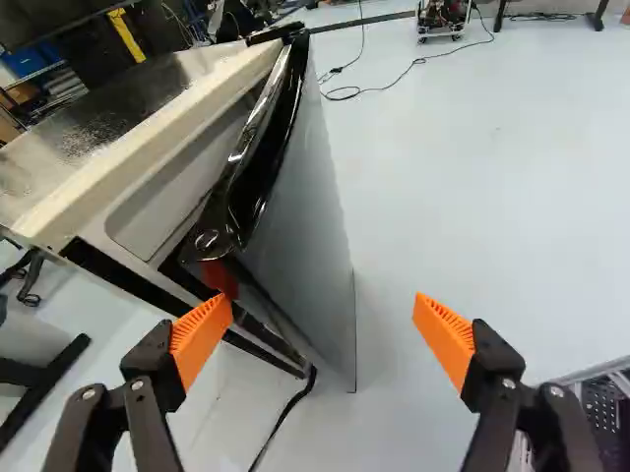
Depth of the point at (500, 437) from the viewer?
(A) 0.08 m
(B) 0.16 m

A

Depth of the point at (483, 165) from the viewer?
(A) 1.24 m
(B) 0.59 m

A

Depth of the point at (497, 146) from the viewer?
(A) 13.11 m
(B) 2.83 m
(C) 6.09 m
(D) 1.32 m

D

